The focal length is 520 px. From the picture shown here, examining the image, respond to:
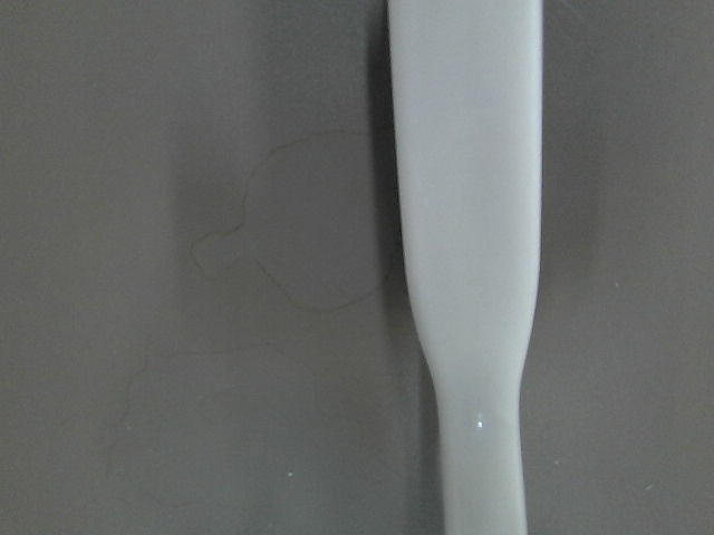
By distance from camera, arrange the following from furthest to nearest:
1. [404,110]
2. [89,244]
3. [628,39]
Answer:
[89,244] → [628,39] → [404,110]

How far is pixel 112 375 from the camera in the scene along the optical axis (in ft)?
0.704

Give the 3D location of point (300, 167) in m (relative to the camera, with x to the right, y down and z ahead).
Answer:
(-0.022, -0.037, 0.194)

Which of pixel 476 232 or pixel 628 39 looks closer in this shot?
pixel 476 232

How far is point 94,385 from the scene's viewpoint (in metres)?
0.216

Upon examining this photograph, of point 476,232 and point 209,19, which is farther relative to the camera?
point 209,19

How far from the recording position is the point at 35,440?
223 mm

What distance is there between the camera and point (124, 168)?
19.6 centimetres

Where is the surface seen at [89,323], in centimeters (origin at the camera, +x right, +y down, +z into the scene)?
(-10.9, 2.4, 21.0)

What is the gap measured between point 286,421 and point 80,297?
0.098 meters

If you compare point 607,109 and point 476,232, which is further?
point 607,109

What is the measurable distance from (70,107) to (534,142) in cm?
16.5

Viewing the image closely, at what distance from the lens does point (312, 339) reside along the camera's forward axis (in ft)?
0.683

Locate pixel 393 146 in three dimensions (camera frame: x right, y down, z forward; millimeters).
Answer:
(13, -44, 191)

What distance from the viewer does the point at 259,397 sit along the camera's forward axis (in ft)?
0.704

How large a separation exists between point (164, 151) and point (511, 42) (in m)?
0.129

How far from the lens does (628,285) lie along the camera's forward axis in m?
0.199

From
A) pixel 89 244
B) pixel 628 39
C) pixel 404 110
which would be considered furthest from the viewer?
pixel 89 244

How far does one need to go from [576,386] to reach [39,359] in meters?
0.221

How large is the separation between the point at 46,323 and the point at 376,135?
154 millimetres

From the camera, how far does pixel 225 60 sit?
0.186m

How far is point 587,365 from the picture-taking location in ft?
0.679

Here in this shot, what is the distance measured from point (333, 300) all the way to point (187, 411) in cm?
7.9
